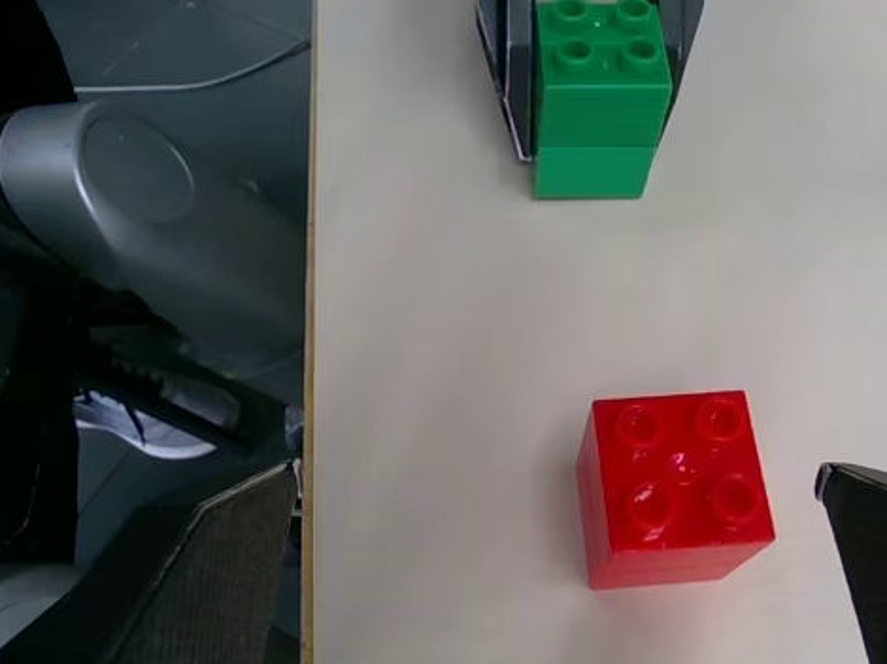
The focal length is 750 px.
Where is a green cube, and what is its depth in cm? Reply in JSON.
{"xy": [606, 74], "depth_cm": 17.4}
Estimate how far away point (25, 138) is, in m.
0.33
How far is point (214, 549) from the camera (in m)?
0.07
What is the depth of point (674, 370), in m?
0.19
